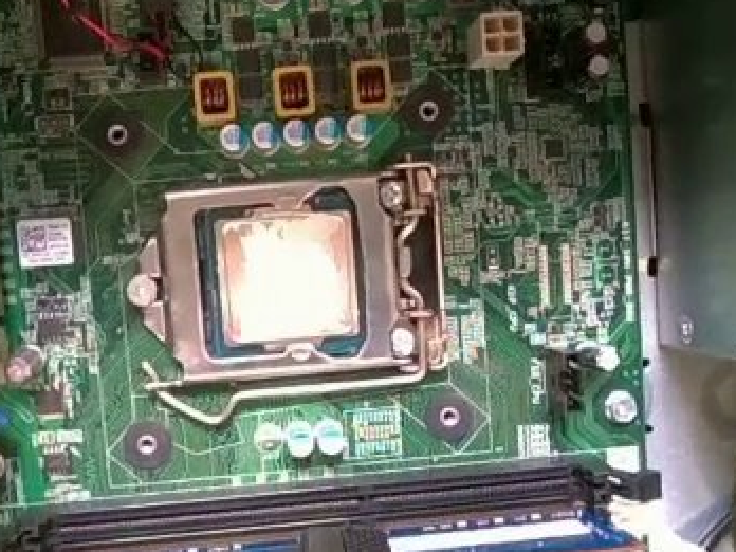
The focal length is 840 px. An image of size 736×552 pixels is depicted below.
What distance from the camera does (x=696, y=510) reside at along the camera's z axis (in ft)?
0.751

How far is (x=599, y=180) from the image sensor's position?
21.5 centimetres

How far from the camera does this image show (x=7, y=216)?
19.4 centimetres

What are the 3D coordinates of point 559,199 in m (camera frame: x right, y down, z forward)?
(0.046, -0.018, 0.214)

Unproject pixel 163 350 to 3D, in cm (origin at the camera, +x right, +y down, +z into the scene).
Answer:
(-5.0, 1.8, 19.8)

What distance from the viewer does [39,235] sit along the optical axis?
0.194m

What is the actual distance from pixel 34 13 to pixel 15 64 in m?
0.013

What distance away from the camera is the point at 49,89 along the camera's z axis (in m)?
0.194

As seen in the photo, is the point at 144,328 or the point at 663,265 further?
the point at 663,265

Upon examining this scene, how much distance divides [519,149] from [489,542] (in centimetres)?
9.4

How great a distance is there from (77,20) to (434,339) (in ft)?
0.375

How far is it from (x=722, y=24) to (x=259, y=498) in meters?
0.148

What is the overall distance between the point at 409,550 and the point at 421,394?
41mm

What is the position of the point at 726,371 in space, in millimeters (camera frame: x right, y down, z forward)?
(94, 26, 231)

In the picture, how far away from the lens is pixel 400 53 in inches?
8.13

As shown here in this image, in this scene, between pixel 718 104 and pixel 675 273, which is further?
pixel 675 273

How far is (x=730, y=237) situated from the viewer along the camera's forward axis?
0.193 meters

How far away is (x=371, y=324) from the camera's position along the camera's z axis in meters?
0.202

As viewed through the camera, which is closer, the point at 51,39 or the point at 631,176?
the point at 51,39

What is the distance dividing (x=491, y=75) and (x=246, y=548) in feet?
0.420

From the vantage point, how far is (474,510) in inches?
8.02
